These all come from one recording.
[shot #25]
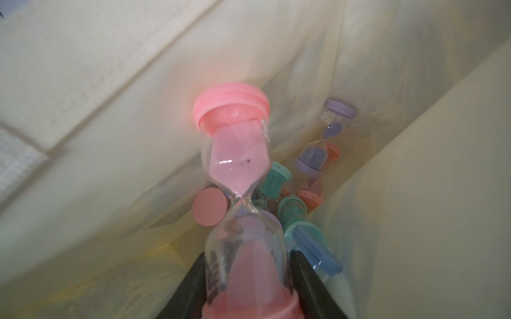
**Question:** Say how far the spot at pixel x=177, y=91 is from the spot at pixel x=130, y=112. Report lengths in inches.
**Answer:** ~0.7 inches.

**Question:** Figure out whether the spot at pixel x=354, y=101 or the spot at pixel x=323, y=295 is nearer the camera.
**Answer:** The spot at pixel x=323, y=295.

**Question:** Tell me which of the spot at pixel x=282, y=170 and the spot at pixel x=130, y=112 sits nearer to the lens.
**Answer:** The spot at pixel x=130, y=112.

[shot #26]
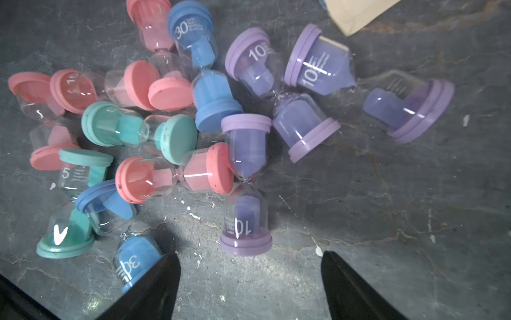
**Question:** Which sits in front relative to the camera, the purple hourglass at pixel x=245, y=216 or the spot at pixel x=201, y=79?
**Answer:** The purple hourglass at pixel x=245, y=216.

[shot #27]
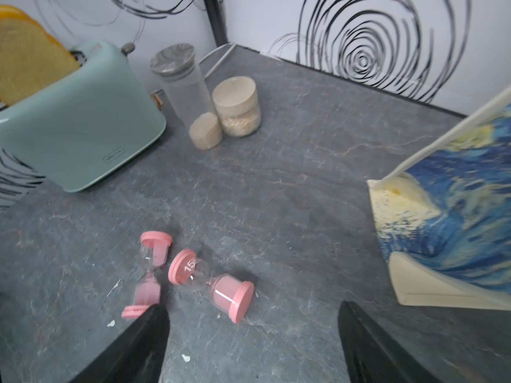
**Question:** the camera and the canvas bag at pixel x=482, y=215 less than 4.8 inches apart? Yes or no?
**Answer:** No.

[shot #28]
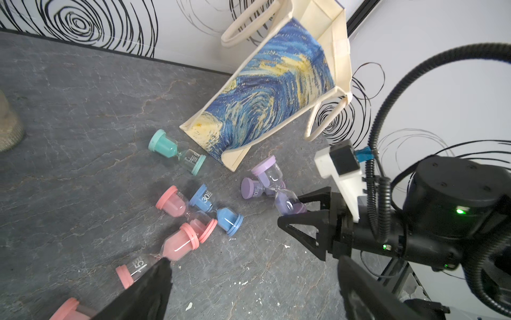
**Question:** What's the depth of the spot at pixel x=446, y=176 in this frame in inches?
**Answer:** ~6.8 inches.

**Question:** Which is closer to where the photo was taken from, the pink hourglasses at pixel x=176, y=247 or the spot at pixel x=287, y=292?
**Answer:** The pink hourglasses at pixel x=176, y=247.

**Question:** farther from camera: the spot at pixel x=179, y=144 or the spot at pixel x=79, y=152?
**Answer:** The spot at pixel x=179, y=144.

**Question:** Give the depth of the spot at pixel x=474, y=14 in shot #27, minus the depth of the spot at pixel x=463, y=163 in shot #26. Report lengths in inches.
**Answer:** 6.8 inches.

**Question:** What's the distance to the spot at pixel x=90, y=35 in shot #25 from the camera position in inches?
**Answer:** ~1.9 inches.

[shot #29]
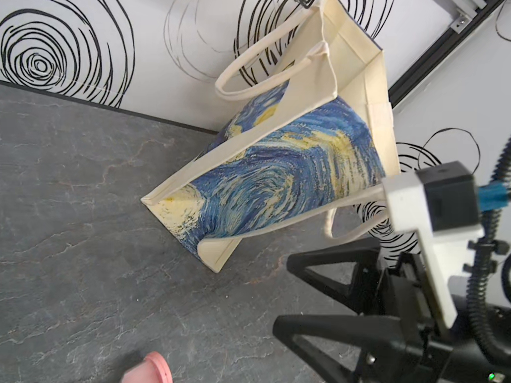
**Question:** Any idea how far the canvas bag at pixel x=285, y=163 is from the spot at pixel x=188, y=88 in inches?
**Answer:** ~13.1 inches.

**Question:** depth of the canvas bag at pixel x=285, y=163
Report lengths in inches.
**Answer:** ~16.9 inches.

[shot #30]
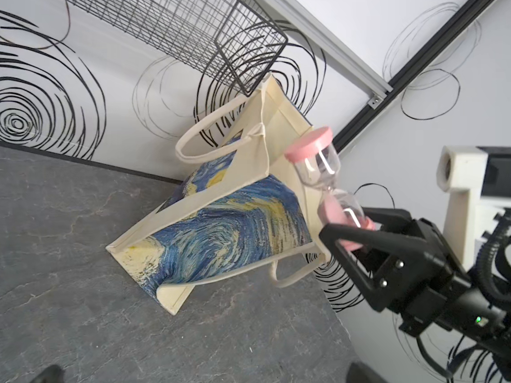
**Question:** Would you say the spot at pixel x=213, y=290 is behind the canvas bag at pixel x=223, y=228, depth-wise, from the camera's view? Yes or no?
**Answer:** Yes.

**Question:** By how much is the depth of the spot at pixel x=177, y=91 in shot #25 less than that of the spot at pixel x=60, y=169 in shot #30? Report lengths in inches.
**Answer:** 17.3 inches.

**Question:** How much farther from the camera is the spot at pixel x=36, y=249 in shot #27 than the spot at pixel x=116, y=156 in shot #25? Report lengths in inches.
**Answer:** 11.7 inches.

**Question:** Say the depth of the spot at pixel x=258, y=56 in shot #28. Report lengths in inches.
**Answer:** ~10.0 inches.

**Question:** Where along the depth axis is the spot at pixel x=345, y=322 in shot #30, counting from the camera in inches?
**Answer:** ~33.8 inches.

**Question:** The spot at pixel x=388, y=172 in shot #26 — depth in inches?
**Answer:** ~5.9 inches.

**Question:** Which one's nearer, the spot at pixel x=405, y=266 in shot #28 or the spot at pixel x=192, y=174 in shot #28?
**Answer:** The spot at pixel x=192, y=174 in shot #28.

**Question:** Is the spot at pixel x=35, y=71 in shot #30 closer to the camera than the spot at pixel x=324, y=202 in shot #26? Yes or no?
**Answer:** No.

